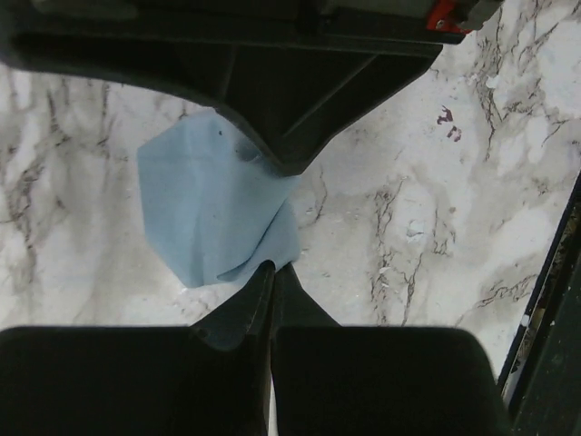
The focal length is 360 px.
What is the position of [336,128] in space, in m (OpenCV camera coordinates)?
(0.016, -0.035, 0.132)

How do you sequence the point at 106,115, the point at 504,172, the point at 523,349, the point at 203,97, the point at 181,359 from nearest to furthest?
the point at 181,359 → the point at 203,97 → the point at 106,115 → the point at 504,172 → the point at 523,349

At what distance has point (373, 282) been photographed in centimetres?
21.5

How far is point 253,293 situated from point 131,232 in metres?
0.13

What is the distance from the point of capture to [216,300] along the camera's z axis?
209mm

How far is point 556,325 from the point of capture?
23.1 cm

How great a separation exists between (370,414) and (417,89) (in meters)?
0.20

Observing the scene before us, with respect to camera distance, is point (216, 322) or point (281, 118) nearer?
point (216, 322)

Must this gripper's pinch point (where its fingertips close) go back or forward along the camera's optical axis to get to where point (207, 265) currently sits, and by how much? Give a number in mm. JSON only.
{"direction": "forward", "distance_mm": 46}

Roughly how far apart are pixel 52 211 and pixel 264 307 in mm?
164

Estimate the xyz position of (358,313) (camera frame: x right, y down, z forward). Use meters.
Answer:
(0.039, 0.056, 0.217)

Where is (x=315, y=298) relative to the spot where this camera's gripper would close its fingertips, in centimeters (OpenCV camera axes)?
(2.0, 2.7, 6.4)

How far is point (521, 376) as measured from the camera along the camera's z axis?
0.24 metres

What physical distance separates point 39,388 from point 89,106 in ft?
0.64

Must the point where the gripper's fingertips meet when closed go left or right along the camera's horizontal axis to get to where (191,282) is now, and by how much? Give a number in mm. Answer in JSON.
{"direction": "left", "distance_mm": 51}

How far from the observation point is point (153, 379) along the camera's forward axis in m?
0.03

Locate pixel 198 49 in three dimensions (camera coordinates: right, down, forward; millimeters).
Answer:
(-19, -34, 69)

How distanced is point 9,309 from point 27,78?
127 millimetres

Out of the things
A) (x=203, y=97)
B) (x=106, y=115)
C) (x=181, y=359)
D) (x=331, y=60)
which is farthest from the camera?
(x=106, y=115)

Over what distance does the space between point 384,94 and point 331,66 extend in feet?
0.08

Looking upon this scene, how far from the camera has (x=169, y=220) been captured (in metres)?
0.20

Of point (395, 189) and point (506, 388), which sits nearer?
point (395, 189)

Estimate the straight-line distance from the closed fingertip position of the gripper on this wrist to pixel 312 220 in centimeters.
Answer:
6.3

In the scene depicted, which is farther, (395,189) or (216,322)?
(395,189)

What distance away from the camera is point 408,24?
7.9cm

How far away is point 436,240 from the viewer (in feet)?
0.70

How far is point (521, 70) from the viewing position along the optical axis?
0.20m
